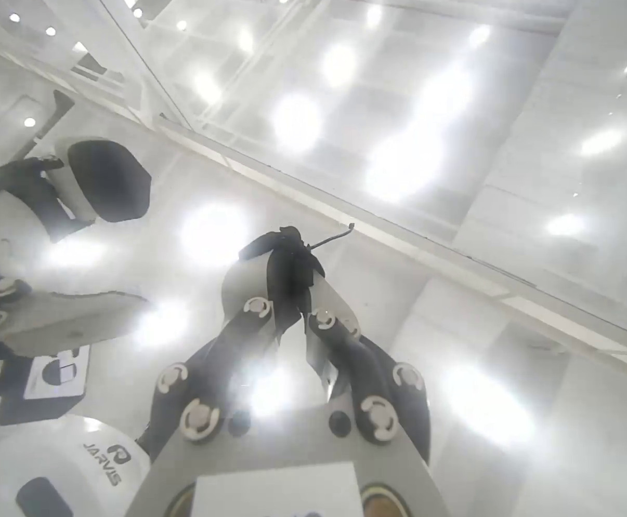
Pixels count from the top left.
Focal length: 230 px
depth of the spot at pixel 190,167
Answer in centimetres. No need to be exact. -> 319 cm
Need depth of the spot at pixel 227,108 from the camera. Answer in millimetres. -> 2818 mm
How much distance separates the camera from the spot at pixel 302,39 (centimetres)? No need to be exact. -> 313 cm
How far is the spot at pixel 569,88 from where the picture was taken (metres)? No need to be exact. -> 2.30 m
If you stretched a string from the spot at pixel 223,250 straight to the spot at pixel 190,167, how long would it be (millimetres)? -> 1478 mm
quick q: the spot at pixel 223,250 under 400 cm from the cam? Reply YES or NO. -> YES
